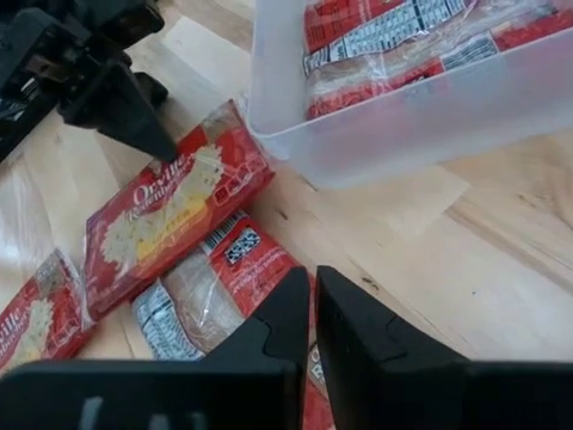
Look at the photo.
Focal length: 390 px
- Determine whether the nutrition label at 412,18 or the barcode strip at 211,243 is closer to the gripper's fingertip.
- the barcode strip
- Which side of the fingers is the popcorn bag at 195,306 on, and how far over?
- left by 5.9 cm
- Still short of the popcorn bag at 195,306 after the jaws advance 15 cm straight ahead? Write 1 for yes and 0 for no.
- 0
